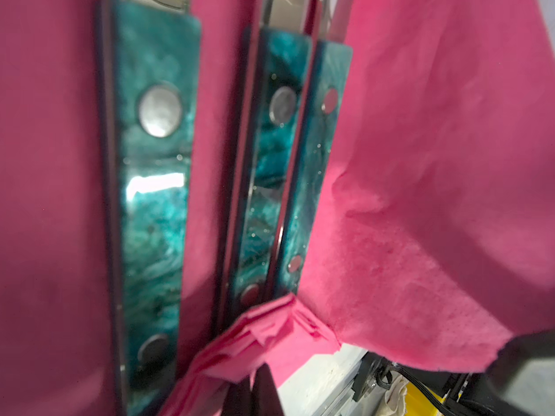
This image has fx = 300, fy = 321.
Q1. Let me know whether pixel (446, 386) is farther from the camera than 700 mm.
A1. no

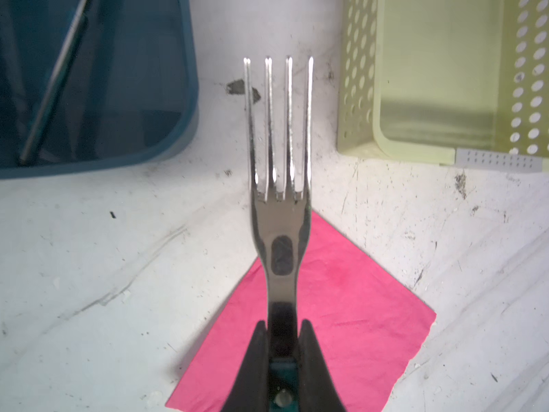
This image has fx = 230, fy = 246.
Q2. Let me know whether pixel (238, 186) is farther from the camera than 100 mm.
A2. yes

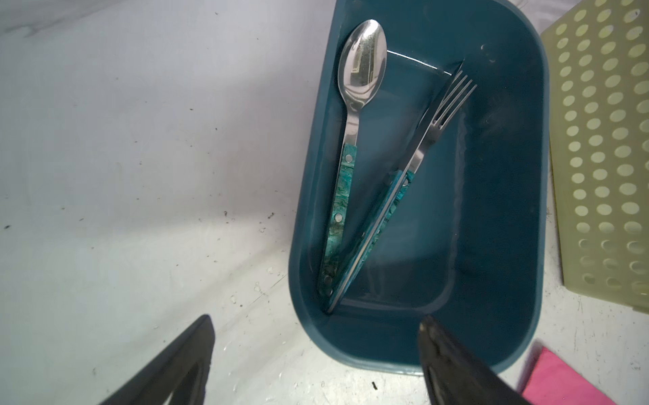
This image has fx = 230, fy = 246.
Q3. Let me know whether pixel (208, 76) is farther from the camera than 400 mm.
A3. no

